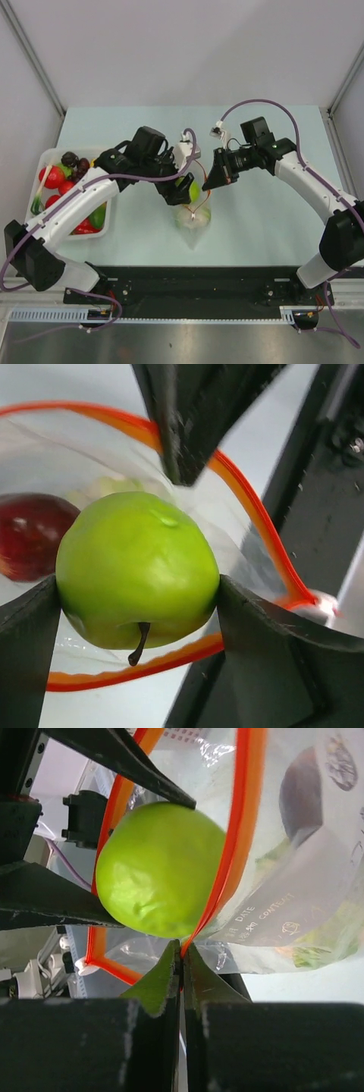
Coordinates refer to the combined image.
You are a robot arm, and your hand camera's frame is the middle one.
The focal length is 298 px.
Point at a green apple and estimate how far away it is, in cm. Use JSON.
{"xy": [137, 554], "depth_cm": 11.4}
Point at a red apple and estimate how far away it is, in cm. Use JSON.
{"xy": [20, 534], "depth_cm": 21.2}
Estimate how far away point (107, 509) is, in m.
0.128
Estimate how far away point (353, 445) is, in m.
0.388
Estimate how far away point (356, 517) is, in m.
0.407
